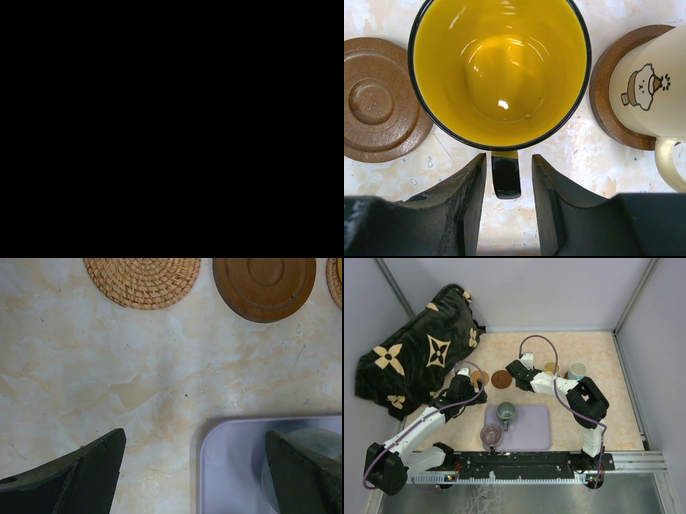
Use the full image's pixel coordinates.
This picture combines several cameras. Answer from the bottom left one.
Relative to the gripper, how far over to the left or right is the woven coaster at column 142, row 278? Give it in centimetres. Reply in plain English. It's 4.9 centimeters left.
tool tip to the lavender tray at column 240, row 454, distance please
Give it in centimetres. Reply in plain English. 12.3 centimeters from the fingertips.
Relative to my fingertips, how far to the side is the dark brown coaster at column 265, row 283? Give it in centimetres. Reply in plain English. Roughly 6.9 centimeters right.
